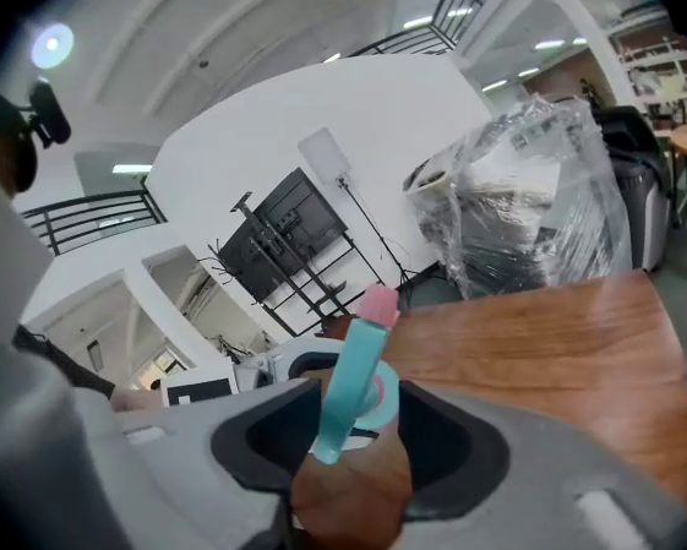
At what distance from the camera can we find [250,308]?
7.662 ft

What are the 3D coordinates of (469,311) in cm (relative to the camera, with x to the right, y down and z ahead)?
(29.0, 8.2, 36.7)

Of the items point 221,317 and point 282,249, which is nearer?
point 282,249

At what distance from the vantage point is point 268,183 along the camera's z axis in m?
1.635

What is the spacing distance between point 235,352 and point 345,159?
400.8 cm

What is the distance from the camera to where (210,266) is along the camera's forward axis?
2206 millimetres

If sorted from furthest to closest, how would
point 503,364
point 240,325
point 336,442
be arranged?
point 240,325 → point 503,364 → point 336,442

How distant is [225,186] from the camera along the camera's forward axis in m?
1.699

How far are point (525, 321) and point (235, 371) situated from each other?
17.52 inches

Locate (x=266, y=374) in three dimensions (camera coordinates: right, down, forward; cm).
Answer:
(-7.5, 9.3, 15.7)

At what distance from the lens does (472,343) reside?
300 millimetres

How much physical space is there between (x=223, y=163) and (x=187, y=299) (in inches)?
142.57

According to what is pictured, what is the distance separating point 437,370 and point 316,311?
4.798ft

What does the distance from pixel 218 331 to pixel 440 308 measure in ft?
15.790

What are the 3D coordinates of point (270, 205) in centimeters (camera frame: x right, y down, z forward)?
(-64.7, -61.4, 154.8)

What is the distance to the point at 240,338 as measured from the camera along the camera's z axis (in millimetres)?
3860

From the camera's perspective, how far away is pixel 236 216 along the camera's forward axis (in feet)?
5.859

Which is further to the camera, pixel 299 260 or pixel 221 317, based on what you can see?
pixel 221 317

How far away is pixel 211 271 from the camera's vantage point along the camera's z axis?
222.7cm

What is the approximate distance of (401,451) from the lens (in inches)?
8.81

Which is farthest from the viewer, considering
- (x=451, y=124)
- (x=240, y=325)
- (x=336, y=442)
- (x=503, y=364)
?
(x=240, y=325)

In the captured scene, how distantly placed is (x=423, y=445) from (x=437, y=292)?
1692mm
